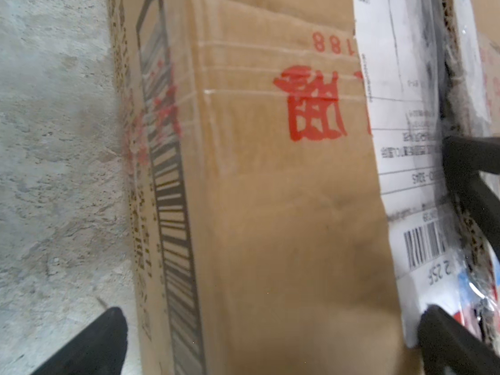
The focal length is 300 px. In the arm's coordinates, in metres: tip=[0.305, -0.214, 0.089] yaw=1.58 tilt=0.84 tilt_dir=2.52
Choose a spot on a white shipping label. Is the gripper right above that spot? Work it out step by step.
White shipping label: at (397, 59)
Where the gripper would land: (267, 324)
Offset right in the image ≈ 0.031 m
Offset up in the image ≈ 0.078 m
Image right, in the arm's axes = (cos(yaw), sin(yaw)) = (cos(1.58), sin(1.58)) = (-0.009, 1.000)
Image up, in the arm's axes = (-sin(yaw), cos(yaw)) = (-1.000, -0.009)
Move = offset right × image right + offset up × image up = 0.031 × (-0.009, 1.000) + 0.078 × (-1.000, -0.009) = (-0.078, 0.030) m
Goal = tip + move = (0.305, -0.214) + (-0.078, 0.030) = (0.227, -0.184) m
Distance to move = √((-0.078)² + 0.030²) = 0.084 m
Lined up (within 0.02 m)? 0.084 ≥ 0.02, so no
